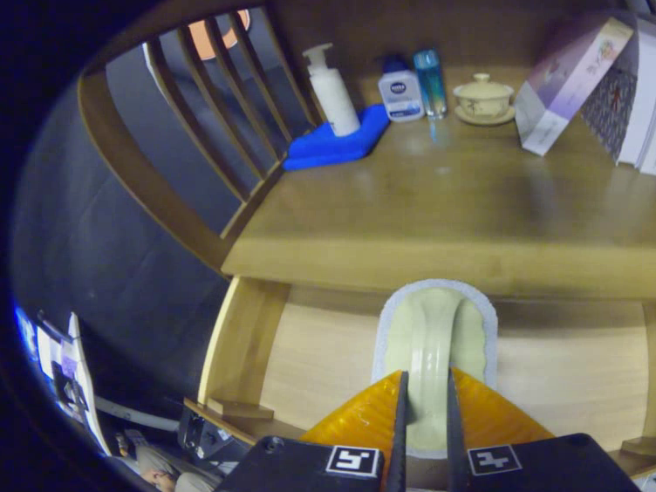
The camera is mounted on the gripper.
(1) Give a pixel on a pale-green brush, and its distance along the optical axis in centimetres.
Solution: (432, 336), 12cm
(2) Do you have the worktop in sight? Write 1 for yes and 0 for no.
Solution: 1
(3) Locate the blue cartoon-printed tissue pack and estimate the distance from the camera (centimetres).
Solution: No blue cartoon-printed tissue pack in view
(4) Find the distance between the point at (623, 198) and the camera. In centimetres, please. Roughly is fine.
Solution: 15
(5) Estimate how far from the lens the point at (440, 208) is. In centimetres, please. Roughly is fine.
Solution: 24
